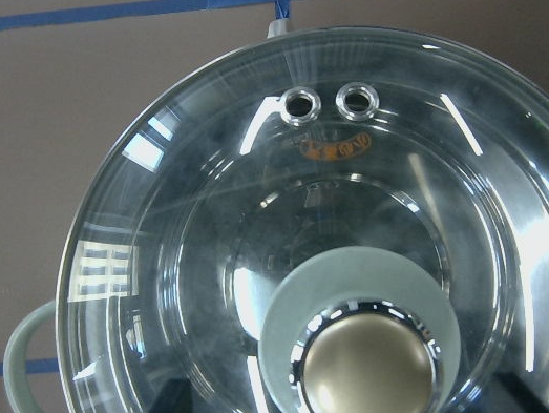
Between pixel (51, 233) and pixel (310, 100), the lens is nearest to pixel (310, 100).
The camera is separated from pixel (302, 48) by one hundred ninety-two millimetres.
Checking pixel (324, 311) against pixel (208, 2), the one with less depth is pixel (324, 311).
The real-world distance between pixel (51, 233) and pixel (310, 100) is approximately two hundred twenty-nine millimetres.
